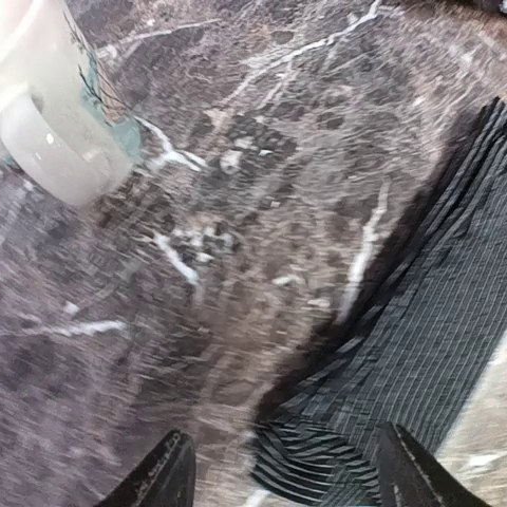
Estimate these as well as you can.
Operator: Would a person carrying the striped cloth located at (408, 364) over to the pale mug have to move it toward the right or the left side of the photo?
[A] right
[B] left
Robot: [B] left
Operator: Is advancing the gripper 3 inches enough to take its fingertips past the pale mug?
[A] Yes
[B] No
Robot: [A] Yes
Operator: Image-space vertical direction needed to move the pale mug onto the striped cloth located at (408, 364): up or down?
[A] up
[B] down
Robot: [B] down
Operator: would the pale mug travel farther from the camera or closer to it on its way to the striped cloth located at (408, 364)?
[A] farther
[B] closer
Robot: [A] farther
